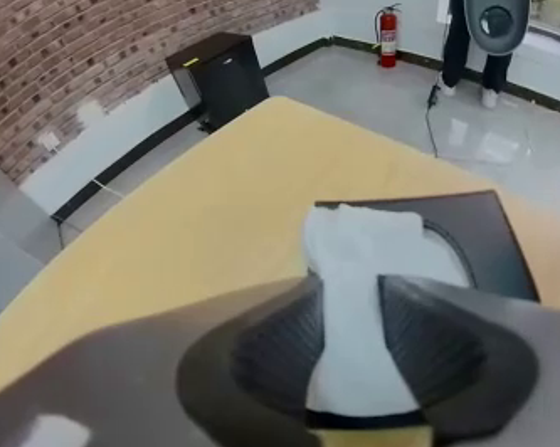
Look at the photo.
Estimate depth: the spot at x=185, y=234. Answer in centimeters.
25.9 cm.
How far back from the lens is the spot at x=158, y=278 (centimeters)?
24.1 cm.
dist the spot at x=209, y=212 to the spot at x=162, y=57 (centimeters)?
159.2 cm.
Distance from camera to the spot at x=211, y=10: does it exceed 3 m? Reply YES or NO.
NO.
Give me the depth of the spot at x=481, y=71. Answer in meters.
1.110 m.
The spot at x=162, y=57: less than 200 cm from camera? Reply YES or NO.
YES.
